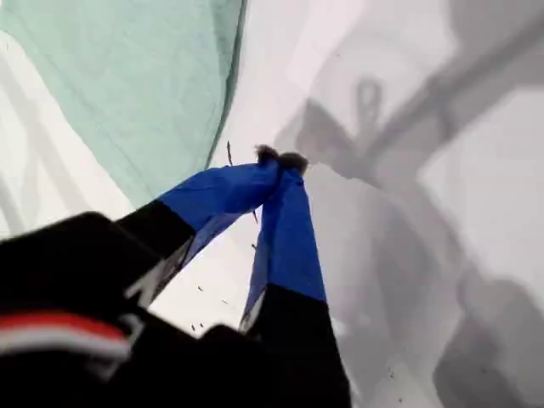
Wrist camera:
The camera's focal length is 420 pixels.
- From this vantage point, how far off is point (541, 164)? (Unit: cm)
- Estimated at 12.0 cm.
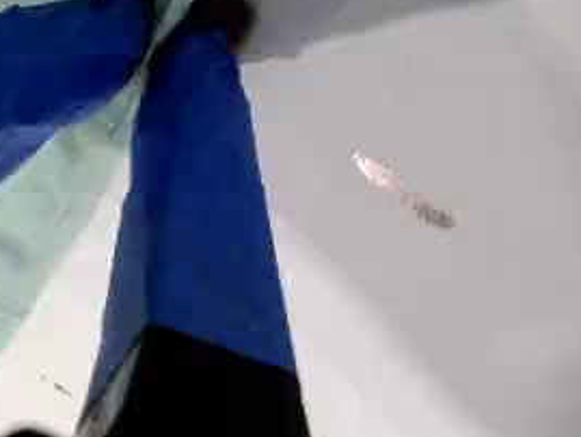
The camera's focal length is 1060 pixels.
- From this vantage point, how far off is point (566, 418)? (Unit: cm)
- Estimated at 18.7 cm.
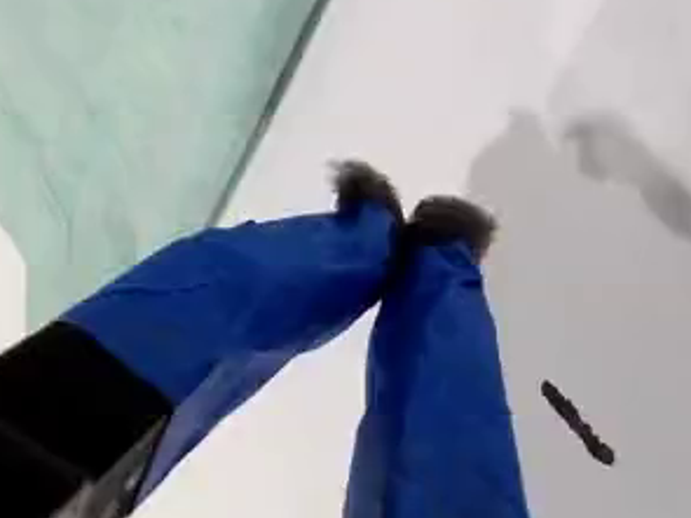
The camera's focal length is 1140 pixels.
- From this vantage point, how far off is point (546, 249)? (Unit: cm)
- Estimated at 17.7 cm.
